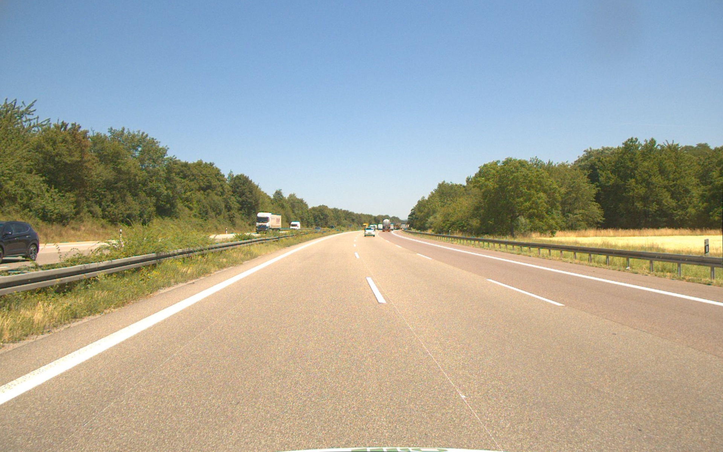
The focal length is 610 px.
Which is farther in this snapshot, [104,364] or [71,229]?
[71,229]

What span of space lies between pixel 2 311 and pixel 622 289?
47.6 feet

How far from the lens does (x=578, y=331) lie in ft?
31.0

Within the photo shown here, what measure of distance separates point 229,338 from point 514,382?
406 cm

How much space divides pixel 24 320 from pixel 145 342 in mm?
2202

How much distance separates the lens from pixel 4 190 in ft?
169

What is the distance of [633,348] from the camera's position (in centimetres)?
809

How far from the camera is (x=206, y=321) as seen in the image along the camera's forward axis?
10.0 m

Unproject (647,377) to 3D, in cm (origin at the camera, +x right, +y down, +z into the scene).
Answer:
(301, 159, 653)

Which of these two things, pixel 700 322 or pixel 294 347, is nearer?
pixel 294 347

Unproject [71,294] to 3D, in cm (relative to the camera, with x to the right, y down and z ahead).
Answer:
(-590, 138, 1213)

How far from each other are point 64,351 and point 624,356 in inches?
271

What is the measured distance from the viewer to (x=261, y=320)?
33.3 feet

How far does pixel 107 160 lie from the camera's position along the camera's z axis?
2854 inches

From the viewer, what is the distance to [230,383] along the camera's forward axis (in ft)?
19.7

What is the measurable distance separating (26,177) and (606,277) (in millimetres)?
52780

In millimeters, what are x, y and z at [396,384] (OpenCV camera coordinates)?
(287, 1535, 6064)

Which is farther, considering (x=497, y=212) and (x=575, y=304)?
(x=497, y=212)

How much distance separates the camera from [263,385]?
5.91m

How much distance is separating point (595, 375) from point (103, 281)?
9.68 metres

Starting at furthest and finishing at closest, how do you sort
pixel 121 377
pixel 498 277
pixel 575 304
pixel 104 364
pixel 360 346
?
1. pixel 498 277
2. pixel 575 304
3. pixel 360 346
4. pixel 104 364
5. pixel 121 377

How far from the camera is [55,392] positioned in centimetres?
562

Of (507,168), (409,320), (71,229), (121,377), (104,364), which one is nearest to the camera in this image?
(121,377)
